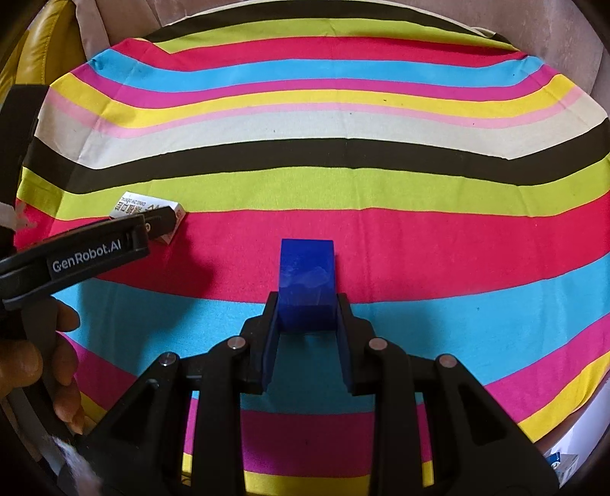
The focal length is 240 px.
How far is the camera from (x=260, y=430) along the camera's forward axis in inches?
3.58

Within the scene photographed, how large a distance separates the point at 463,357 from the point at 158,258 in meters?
0.217

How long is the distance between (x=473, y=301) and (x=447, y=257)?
3.6cm

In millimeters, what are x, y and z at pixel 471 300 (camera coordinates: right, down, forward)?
(106, 42, 122)

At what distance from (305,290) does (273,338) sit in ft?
0.095

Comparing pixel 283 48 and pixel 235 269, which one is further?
pixel 283 48

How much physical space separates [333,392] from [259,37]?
1.678 ft

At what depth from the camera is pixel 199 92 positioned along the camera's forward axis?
0.295 meters

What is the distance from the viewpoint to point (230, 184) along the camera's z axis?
0.593ft

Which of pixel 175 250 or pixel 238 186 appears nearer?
pixel 175 250

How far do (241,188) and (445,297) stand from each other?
16.6cm

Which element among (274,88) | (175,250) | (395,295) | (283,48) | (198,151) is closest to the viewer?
(395,295)

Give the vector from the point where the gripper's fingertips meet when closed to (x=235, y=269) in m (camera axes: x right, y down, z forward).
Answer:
(-0.048, -0.015, 0.012)

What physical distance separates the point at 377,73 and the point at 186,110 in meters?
0.295

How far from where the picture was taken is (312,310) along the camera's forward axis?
108 mm

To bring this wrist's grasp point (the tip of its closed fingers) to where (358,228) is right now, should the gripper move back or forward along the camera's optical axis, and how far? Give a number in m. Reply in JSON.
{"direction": "forward", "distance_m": 0.025}

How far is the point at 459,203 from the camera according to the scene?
6.39 inches

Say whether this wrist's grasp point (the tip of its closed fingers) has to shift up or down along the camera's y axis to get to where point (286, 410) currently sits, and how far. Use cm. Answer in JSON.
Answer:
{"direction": "down", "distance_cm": 5.5}

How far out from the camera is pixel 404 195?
0.167 m

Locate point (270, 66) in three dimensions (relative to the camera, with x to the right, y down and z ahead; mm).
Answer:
(-65, -282, 311)

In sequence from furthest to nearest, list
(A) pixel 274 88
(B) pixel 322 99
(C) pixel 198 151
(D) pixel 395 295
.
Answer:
(A) pixel 274 88, (B) pixel 322 99, (C) pixel 198 151, (D) pixel 395 295

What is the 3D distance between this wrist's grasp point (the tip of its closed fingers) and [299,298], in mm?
22

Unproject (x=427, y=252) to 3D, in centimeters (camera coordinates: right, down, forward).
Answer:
(7.9, 1.1, 14.2)

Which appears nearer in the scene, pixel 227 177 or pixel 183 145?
pixel 227 177

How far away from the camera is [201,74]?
31.4cm

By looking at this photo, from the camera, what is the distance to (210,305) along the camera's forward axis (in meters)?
0.130

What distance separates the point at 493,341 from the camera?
0.105 meters
